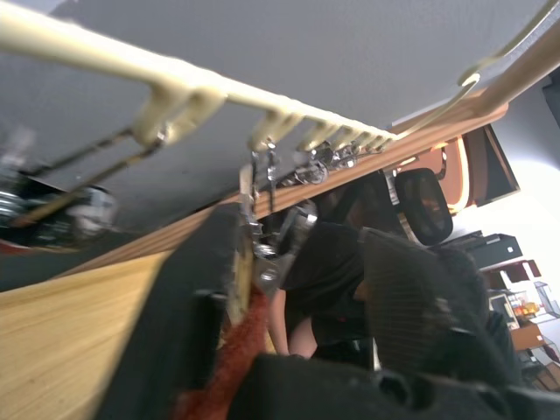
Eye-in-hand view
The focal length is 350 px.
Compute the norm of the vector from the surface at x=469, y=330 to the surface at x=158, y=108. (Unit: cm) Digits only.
10.2
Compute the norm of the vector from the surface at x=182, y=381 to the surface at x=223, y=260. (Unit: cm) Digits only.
2.5
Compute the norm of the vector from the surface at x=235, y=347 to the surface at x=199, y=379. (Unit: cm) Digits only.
1.6
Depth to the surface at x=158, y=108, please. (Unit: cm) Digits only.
10.8
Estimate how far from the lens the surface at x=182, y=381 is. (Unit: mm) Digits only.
51
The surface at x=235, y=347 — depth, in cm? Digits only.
7.2
